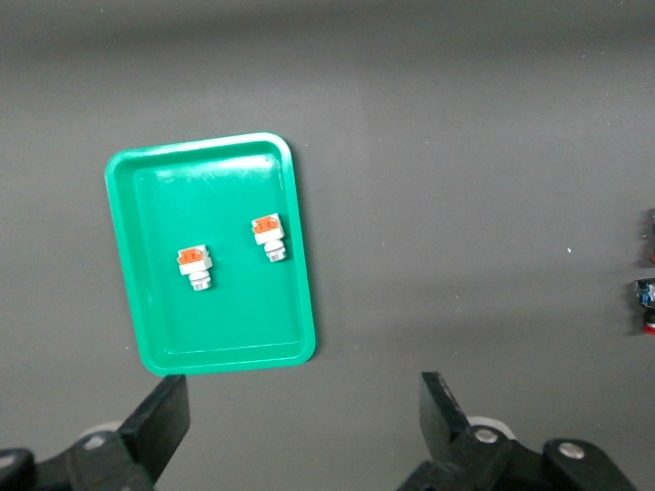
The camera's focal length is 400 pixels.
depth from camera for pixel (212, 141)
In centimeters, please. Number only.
54.3
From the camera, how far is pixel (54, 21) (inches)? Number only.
21.6
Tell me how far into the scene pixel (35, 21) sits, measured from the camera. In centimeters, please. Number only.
55.0
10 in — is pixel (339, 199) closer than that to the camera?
no
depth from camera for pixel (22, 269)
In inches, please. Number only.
23.9
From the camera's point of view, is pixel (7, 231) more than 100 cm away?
no
